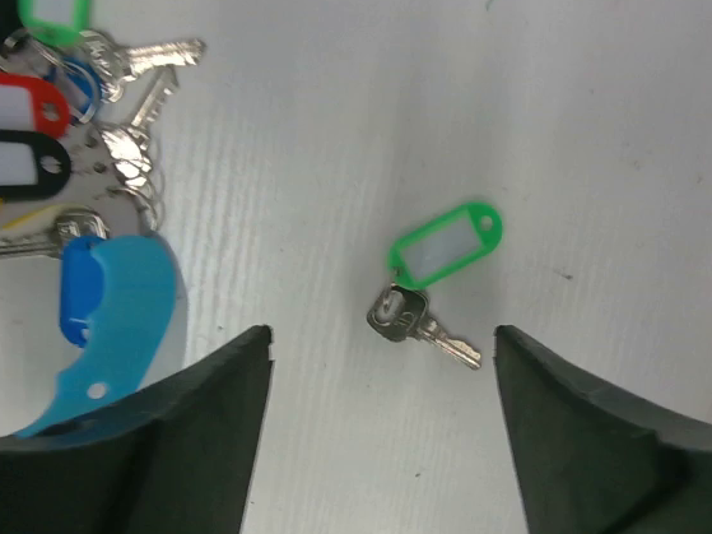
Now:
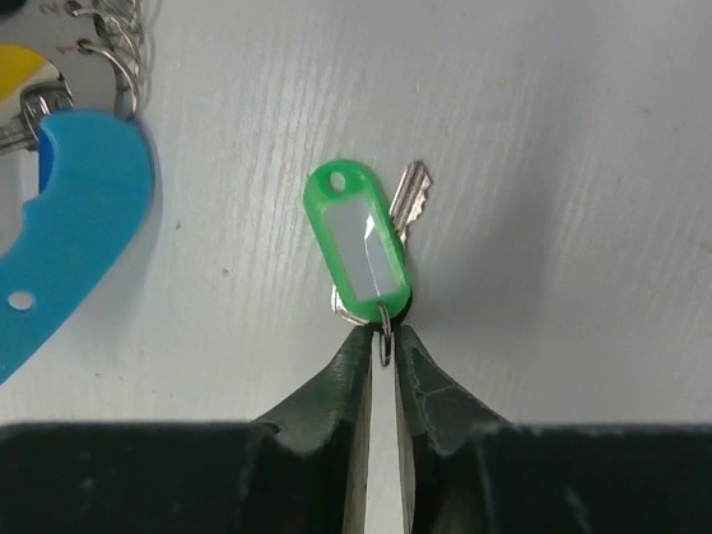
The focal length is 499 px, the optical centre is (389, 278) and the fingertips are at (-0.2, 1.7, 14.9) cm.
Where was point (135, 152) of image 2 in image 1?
[162, 260]
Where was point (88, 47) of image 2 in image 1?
[113, 189]
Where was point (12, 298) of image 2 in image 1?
[90, 391]
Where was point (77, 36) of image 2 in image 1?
[105, 185]
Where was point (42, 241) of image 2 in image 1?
[107, 341]
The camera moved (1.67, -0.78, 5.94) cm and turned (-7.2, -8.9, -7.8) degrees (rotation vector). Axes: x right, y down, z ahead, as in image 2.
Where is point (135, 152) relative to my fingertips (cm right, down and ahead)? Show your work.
Same point in image 1: (162, 260)
Lens distortion: small
Corrected for the turn = (162, 260) rotated by (7.2, 8.9, 7.8) degrees = (256, 175)
Disparity in x = 256 − 135 = 121 px
Pixels from centre = 256 − 389 = -133 px
Depth = (focal length × move right − pixels from centre × move ahead) ÷ disparity = (499 × 1.67 − (-133) × 5.94) ÷ 121 = (833.33 − (-790.02)) ÷ 121 = 1623.35 ÷ 121 = 13.4 cm
Right of the camera = (x − centre x) × depth ÷ focal length = (135 − 389) × 13.4 ÷ 499 = -6.8 cm
Down from the camera = (y − centre y) × depth ÷ focal length = (152 − 278) × 13.4 ÷ 499 = -3.4 cm
From the fingertips = (right, down, depth) − fingertips = (-6.8, -3.4, 13.4) − (-0.2, 1.7, 14.9) = (-6.6, -5.1, -1.5) cm
Between the fingers? no
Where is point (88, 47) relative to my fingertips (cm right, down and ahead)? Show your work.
Same point in image 1: (113, 189)
Lens distortion: small
Corrected for the turn = (113, 189) rotated by (7.2, 8.9, 7.8) degrees = (217, 100)
Disparity in x = 217 − 88 = 129 px
Pixels from centre = 217 − 389 = -172 px
Depth = (focal length × move right − pixels from centre × move ahead) ÷ disparity = (499 × 1.67 − (-172) × 5.94) ÷ 129 = (833.33 − (-1021.68)) ÷ 129 = 1855.01 ÷ 129 = 14.4 cm
Right of the camera ≈ -8.9 cm
Down from the camera ≈ -6.7 cm
From the fingertips = (right, down, depth) − fingertips = (-8.9, -6.7, 14.4) − (-0.2, 1.7, 14.9) = (-8.7, -8.4, -0.5) cm
Between the fingers? no
